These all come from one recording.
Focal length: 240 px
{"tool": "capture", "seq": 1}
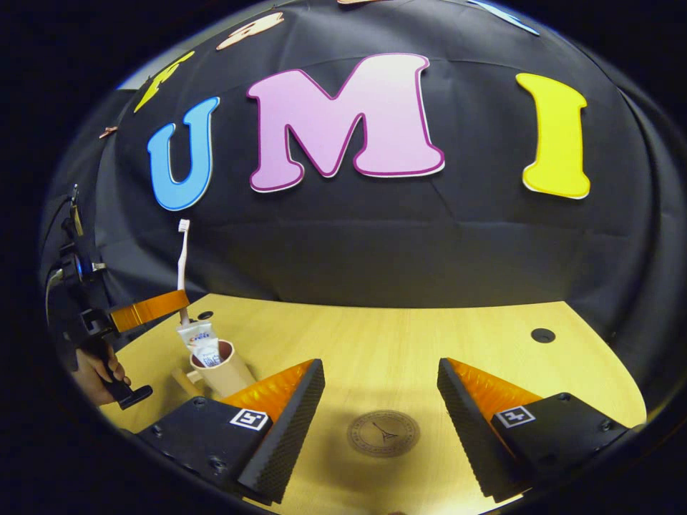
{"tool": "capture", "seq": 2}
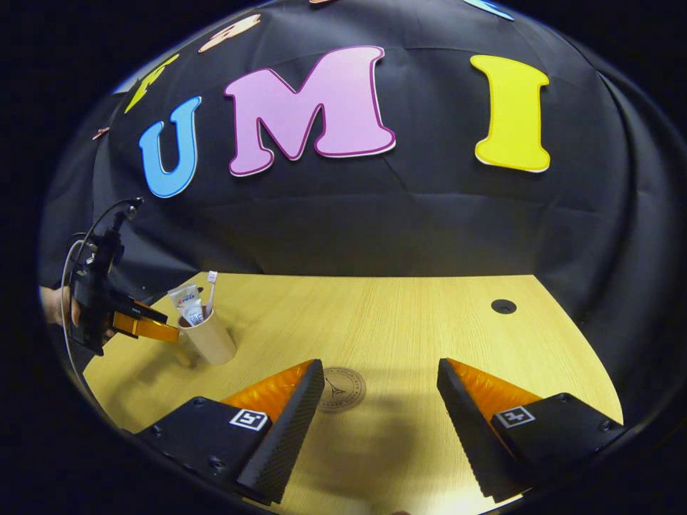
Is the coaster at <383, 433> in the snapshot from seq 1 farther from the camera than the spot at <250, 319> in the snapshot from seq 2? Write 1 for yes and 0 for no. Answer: 0
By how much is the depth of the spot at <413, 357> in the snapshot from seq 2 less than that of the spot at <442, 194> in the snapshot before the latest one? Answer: 6.0 centimetres.
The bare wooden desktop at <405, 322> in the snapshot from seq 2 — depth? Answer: Approximately 39.2 centimetres.
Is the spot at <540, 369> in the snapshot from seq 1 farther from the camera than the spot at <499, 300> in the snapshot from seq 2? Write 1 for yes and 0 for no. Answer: 0
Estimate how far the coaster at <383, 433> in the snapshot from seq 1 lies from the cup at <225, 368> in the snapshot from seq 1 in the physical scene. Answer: Approximately 22.2 centimetres.
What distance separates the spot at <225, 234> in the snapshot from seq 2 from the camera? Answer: Approximately 59.5 centimetres.
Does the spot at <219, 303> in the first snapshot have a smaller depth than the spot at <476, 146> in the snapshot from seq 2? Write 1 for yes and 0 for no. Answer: 0
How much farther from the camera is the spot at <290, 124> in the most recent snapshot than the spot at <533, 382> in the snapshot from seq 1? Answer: 17.2 centimetres.
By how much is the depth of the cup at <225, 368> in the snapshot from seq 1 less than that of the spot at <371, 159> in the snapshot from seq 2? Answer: 15.7 centimetres.
